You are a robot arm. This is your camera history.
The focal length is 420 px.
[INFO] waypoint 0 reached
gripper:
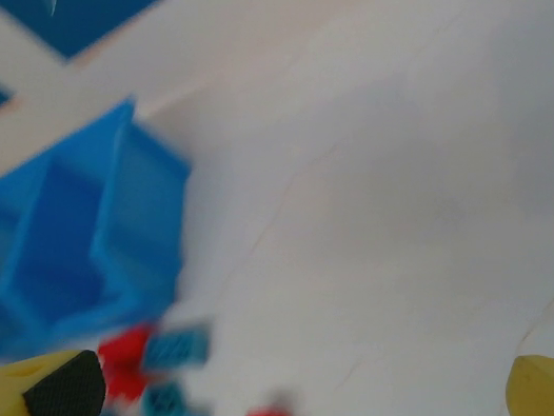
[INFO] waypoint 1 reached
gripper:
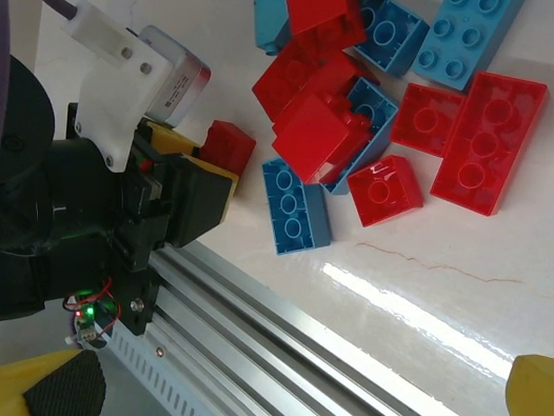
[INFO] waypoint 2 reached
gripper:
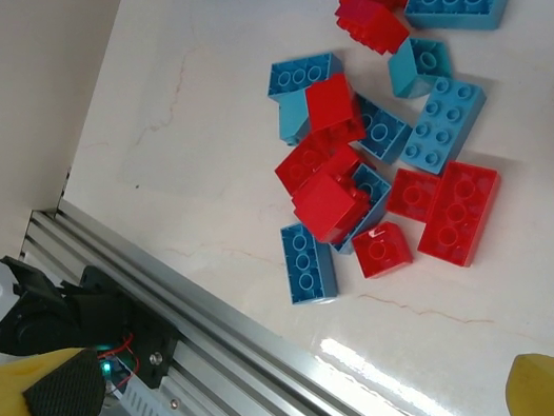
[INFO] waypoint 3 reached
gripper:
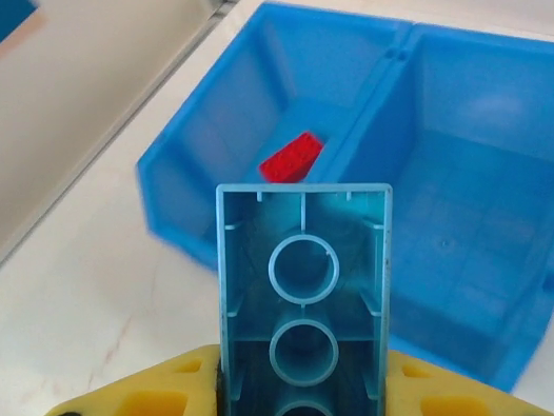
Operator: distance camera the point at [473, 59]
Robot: Approximately 32 centimeters
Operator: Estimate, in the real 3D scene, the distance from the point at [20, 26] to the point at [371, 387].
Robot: Approximately 57 centimeters
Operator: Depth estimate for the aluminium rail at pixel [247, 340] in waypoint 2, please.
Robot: Approximately 38 centimeters
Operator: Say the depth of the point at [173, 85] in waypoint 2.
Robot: Approximately 51 centimeters
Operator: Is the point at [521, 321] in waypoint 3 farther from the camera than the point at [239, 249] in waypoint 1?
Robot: No
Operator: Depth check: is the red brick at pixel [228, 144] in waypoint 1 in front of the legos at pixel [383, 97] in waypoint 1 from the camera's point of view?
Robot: No
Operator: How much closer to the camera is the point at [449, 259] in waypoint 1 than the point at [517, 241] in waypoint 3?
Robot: 10 centimeters
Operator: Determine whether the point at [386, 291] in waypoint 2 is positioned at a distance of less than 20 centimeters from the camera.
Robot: No
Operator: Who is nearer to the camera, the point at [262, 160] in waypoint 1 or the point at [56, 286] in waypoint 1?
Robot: The point at [262, 160] in waypoint 1
